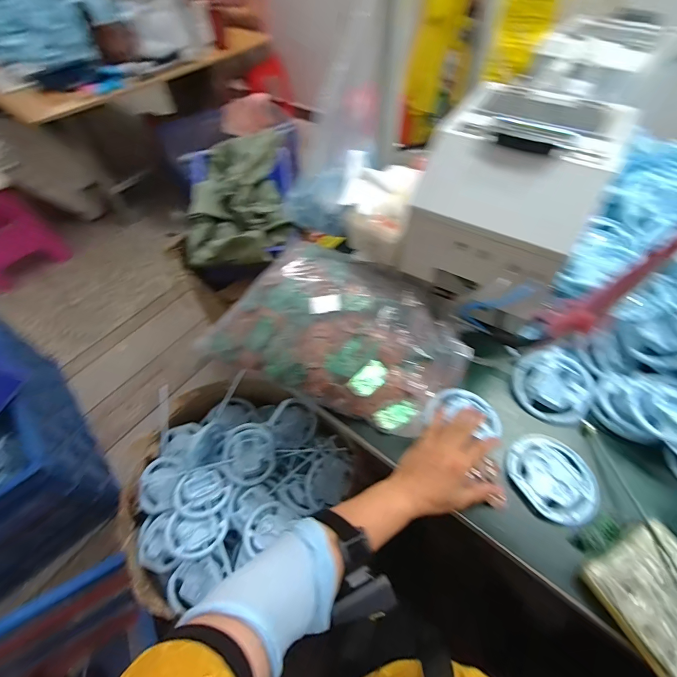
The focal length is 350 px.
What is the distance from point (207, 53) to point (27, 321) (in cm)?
160.9

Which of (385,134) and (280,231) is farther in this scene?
(280,231)

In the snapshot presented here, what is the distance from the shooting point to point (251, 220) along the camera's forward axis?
3.499 ft

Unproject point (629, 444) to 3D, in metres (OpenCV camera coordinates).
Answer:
(0.432, 0.158, 0.512)

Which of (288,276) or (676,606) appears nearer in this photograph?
(676,606)

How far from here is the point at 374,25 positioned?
496 millimetres

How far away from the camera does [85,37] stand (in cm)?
181.9

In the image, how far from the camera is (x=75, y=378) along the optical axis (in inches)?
57.96

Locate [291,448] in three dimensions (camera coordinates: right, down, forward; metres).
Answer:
(-0.103, 0.240, 0.753)

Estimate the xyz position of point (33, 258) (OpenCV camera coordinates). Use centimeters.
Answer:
(-174.9, -45.7, 198.4)

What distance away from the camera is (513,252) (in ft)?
1.452

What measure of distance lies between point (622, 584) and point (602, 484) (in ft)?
0.394

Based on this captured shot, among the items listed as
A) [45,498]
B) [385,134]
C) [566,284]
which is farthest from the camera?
[45,498]

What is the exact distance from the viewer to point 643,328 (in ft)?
1.632

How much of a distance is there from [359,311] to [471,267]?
0.561 feet

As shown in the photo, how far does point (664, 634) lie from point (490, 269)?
1.414 ft

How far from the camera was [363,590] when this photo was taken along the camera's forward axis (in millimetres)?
358

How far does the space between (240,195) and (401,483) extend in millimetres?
988

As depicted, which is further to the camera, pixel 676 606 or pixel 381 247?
pixel 381 247

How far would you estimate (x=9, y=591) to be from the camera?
1037 mm

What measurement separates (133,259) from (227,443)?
165.4 centimetres

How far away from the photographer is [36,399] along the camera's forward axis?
1.040 meters

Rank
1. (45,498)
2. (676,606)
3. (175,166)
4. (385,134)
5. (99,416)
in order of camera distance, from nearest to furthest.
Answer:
1. (676,606)
2. (385,134)
3. (45,498)
4. (99,416)
5. (175,166)
